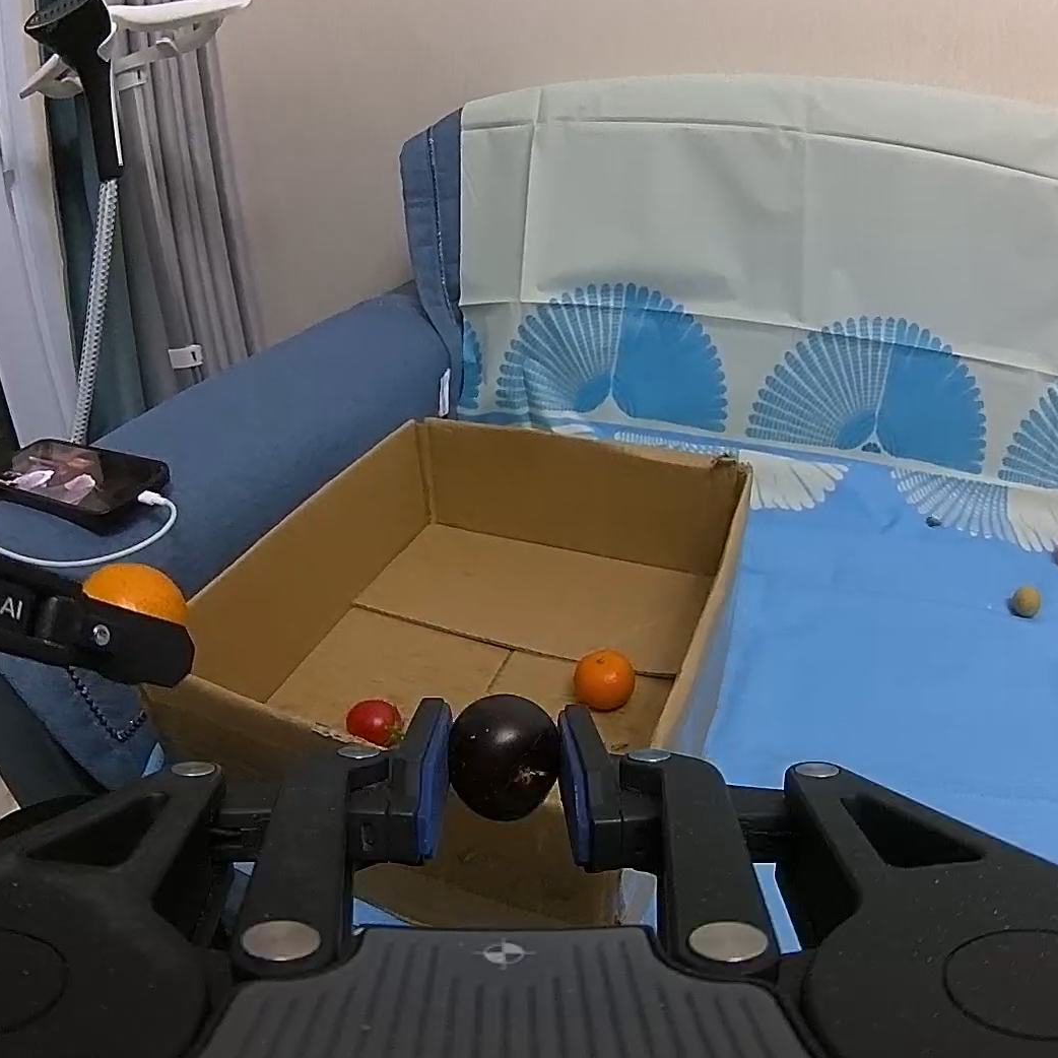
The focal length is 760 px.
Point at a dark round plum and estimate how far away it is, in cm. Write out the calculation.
Location: (505, 755)
Edges: (503, 695), (503, 821)
Size in pixels = 821 - 695 = 126 px
Physical size ≈ 2.2 cm
Distance from the camera = focal length × physical size / size in pixels = 760 × 2.2 / 126 = 13.3 cm
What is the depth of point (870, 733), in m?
0.46
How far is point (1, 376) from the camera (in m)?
1.03
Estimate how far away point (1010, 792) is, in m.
0.39
